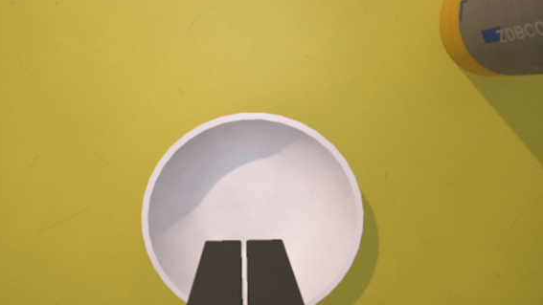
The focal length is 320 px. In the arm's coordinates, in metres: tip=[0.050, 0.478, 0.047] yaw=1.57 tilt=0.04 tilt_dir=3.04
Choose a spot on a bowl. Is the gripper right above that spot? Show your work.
Bowl: at (254, 201)
Where the gripper would land: (241, 174)
Offset right in the image ≈ 0.007 m
Offset up in the image ≈ -0.016 m
Image right, in the arm's axes = (cos(yaw), sin(yaw)) = (cos(1.57), sin(1.57)) = (0.001, 1.000)
Image up, in the arm's axes = (-sin(yaw), cos(yaw)) = (-1.000, 0.001)
Move = offset right * image right + offset up * image up = 0.007 * (0.001, 1.000) + (-0.016) * (-1.000, 0.001) = (0.016, 0.007) m
New position = tip + move = (0.050, 0.478) + (0.016, 0.007) = (0.066, 0.485) m
Length of the move = sqrt(0.016^2 + 0.007^2) = 0.017 m
Lined up (within 0.02 m)? 0.017 < 0.02, so yes
